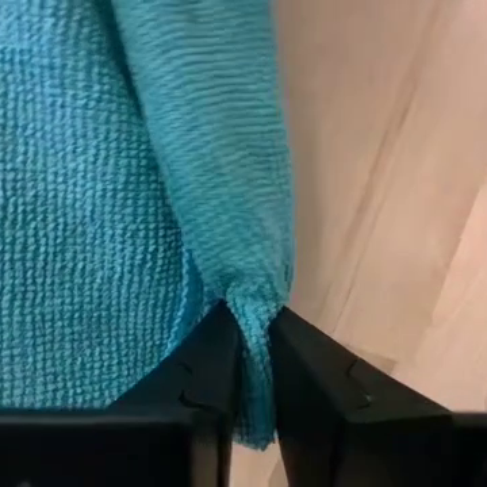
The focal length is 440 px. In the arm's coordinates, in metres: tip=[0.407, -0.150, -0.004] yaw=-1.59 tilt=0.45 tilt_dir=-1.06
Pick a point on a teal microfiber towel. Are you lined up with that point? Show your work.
Teal microfiber towel: pixel (38, 184)
Spot straight below the gripper: (240, 314)
Error right in the picture ≈ -0.049 m
Error up in the picture ≈ 0.035 m
Picture right, in the arm's axes = (cos(yaw), sin(yaw)) = (cos(-1.59), sin(-1.59)) = (-0.019, -1.000)
Picture up, in the arm's axes = (-sin(yaw), cos(yaw)) = (1.000, -0.019)
Move = error right × picture right + error up × picture up = -0.049 × (-0.019, -1.000) + 0.035 × (1.000, -0.019) = (0.036, 0.048) m
Goal = tip + move = (0.407, -0.150) + (0.036, 0.048) = (0.443, -0.102) m
Length of the move = √(0.036² + 0.048²) = 0.060 m
Lined up (within 0.02 m)? 0.060 ≥ 0.02, so no
